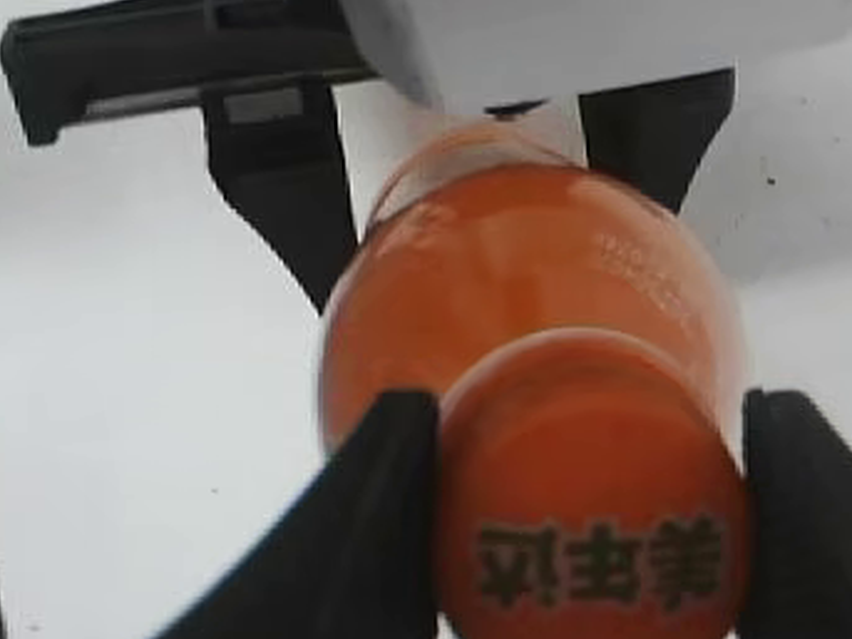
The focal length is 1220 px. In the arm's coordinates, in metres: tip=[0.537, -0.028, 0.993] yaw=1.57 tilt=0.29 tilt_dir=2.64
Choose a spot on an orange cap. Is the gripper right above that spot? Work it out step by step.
Orange cap: at (589, 550)
Spot straight below the gripper: (595, 484)
Offset right in the image ≈ -0.002 m
Offset up in the image ≈ -0.003 m
Image right, in the arm's axes = (cos(yaw), sin(yaw)) = (cos(1.57), sin(1.57)) = (0.001, 1.000)
Image up, in the arm's axes = (-sin(yaw), cos(yaw)) = (-1.000, 0.001)
Move = offset right * image right + offset up * image up = -0.002 * (0.001, 1.000) + (-0.003) * (-1.000, 0.001) = (0.003, -0.002) m
Target = tip + move = (0.537, -0.028) + (0.003, -0.002) = (0.540, -0.030) m
Length of the move = sqrt(0.003^2 + (-0.002)^2) = 0.004 m
Lined up (within 0.02 m)? 0.004 < 0.02, so yes
